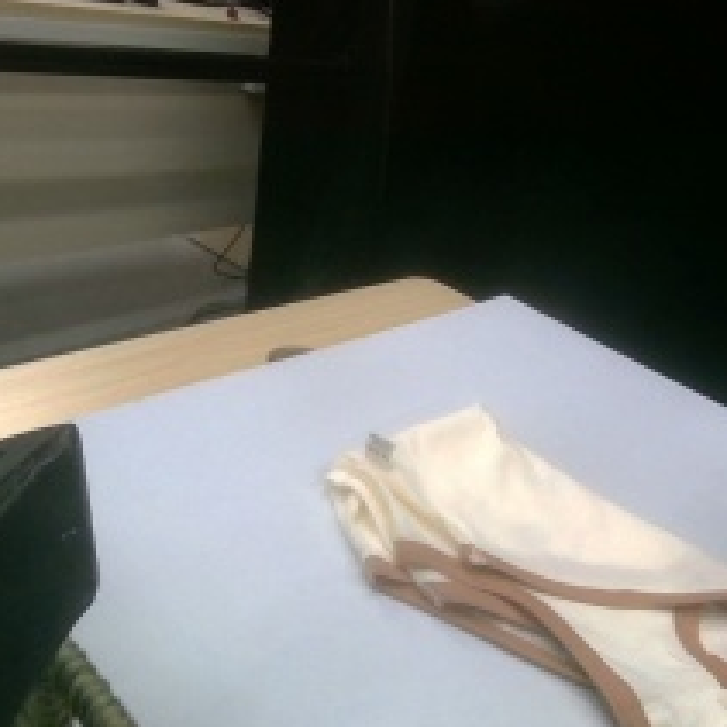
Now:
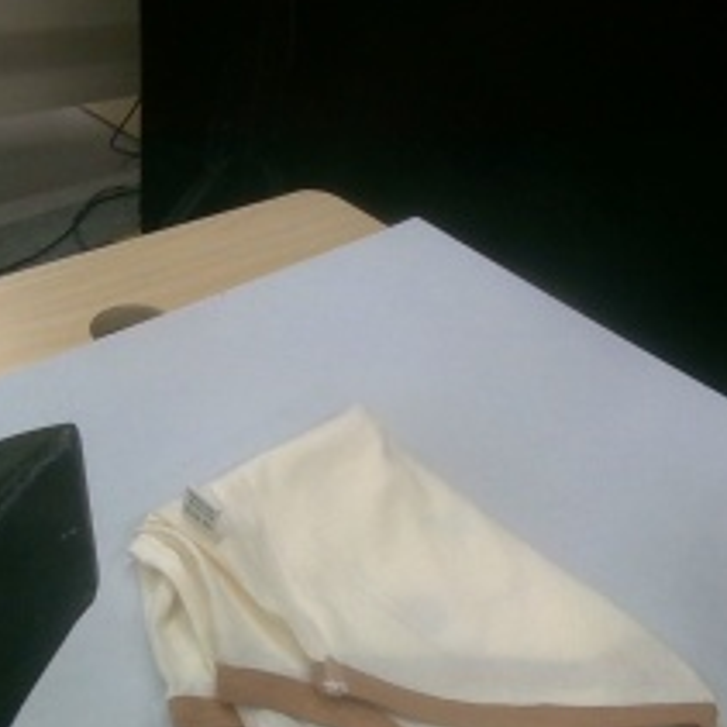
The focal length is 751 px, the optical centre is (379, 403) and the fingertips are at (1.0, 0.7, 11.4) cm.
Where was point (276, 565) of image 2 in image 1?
[427, 494]
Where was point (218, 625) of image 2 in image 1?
[395, 516]
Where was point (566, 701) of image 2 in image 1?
[643, 589]
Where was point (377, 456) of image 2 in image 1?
[492, 435]
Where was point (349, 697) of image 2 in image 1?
[488, 568]
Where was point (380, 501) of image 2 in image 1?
[496, 464]
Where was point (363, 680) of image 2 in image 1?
[496, 561]
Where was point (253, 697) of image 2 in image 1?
[421, 560]
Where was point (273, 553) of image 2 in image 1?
[424, 486]
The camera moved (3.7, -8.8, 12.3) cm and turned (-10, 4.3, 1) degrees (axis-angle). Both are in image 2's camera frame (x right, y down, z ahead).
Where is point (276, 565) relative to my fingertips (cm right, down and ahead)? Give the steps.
Match in image 1: (427, 494)
Lens distortion: small
Without the rotation = (427, 494) rotated by (10, -4.3, -1) degrees = (371, 362)
Parallax in y = 362 - 565 = -203 px
Pixels from centre = 362 - 403 = -41 px
Depth = (focal length * move down - pixels from centre * move ahead) / parallax = (751 * (-8.8) - (-41) * 12.3) / (-203) = (-6608.8 - (-504.3)) / (-203) = -6104.5 / (-203) = 30.1 cm
Right of the camera = (x - centre x) * depth / focal length = (276 - 379) * 30.1 / 751 = -4.1 cm
Down from the camera = (y - centre y) * depth / focal length = (565 - 403) * 30.1 / 751 = 6.5 cm
Offset = (right, down, depth) - fingertips = (-4.1, 6.5, 30.1) - (1.0, 0.7, 11.4) = (-5.1, 5.8, 18.7) cm
Would closing now pinch that exact spot? no
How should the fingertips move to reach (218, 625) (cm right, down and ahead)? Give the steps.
Match in image 1: (395, 516)
Lens distortion: small
Without the rotation = (395, 516) rotated by (10, -4.3, -1) degrees = (339, 384)
Parallax in y = 384 - 625 = -241 px
Pixels from centre = 384 - 403 = -19 px
Depth = (focal length * move down - pixels from centre * move ahead) / parallax = (751 * (-8.8) - (-19) * 12.3) / (-241) = (-6608.8 - (-233.7)) / (-241) = -6375.1 / (-241) = 26.5 cm
Right of the camera = (x - centre x) * depth / focal length = (218 - 379) * 26.5 / 751 = -5.7 cm
Down from the camera = (y - centre y) * depth / focal length = (625 - 403) * 26.5 / 751 = 7.8 cm
Offset = (right, down, depth) - fingertips = (-5.7, 7.8, 26.5) - (1.0, 0.7, 11.4) = (-6.7, 7.1, 15.1) cm
Would closing now pinch that exact spot? no
